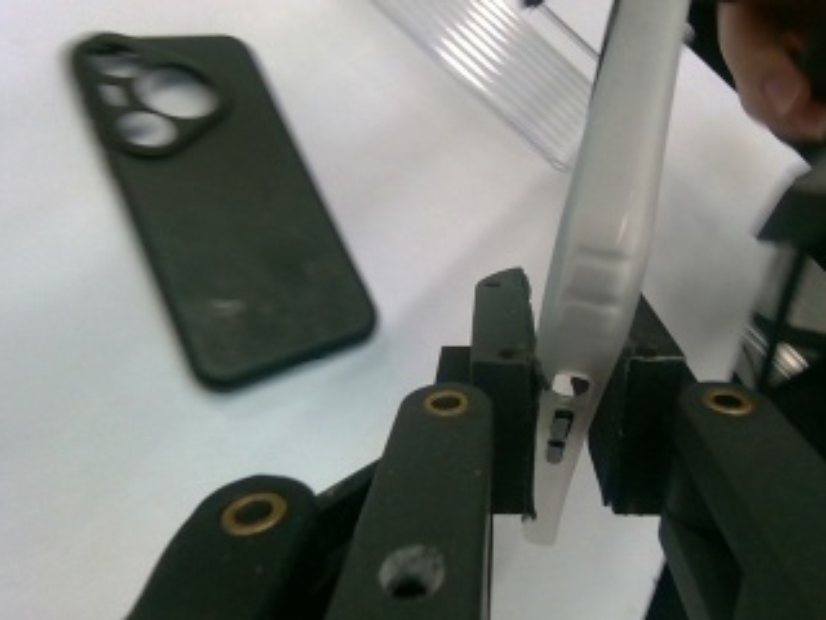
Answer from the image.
Could you tell me the width of the matte black phone case at (251, 264)? (Unit: cm)
Edge to edge, the matte black phone case at (251, 264) spans 7.3 cm.

